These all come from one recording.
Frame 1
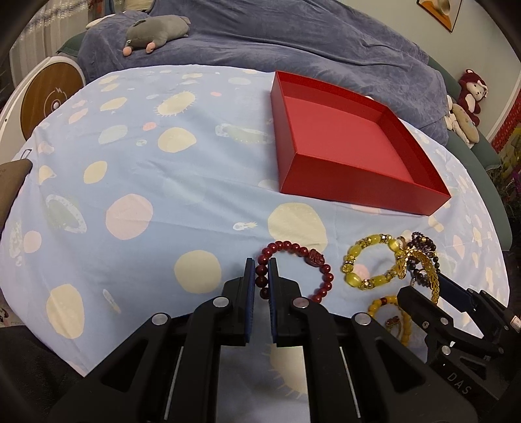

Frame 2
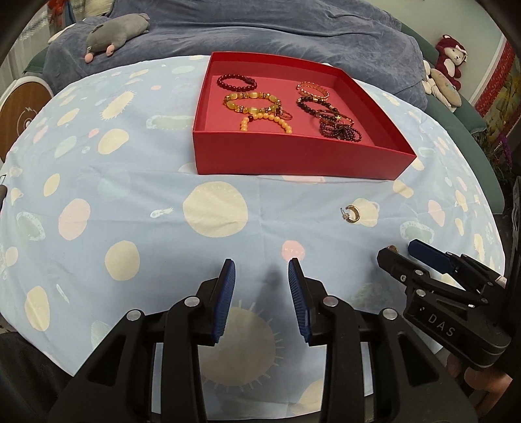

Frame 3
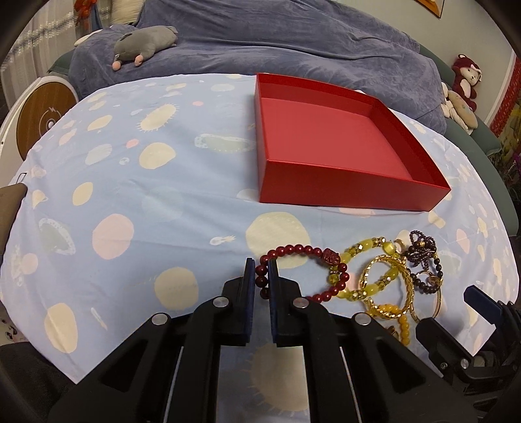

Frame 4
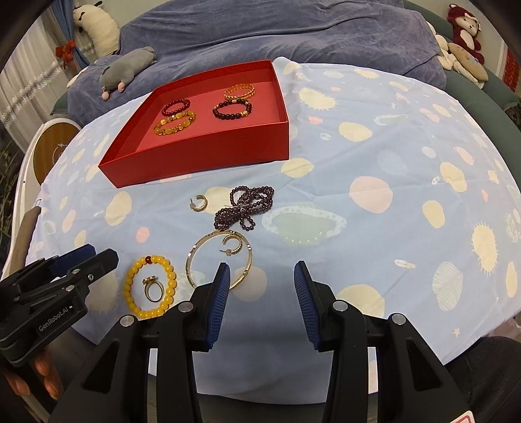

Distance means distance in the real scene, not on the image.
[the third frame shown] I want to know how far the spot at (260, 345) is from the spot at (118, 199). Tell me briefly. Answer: Around 7.2 inches, point to point.
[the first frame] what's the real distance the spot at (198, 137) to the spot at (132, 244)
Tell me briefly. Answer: Roughly 5.4 inches.
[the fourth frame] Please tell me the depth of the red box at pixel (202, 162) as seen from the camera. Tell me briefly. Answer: It's about 8.2 inches away.
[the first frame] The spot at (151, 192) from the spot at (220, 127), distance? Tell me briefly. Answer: The distance is about 4.7 inches.
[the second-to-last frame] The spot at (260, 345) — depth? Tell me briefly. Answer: The camera is 4.5 inches from the spot at (260, 345).
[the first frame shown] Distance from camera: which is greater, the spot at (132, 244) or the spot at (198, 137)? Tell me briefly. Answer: The spot at (198, 137), I'd say.
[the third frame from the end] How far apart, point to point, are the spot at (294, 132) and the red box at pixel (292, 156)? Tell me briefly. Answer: 3.2 inches
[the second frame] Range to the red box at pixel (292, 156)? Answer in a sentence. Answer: The camera is 6.6 inches from the red box at pixel (292, 156).
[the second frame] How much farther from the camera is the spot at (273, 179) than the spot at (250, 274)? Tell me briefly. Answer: Estimated 1.7 inches.
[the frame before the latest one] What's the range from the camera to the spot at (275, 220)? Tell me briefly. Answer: Somewhere near 6.7 inches.
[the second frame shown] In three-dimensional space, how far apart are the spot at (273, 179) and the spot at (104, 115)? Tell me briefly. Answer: I'd say 10.8 inches.
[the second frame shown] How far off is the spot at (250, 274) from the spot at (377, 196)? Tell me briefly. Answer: I get 6.4 inches.
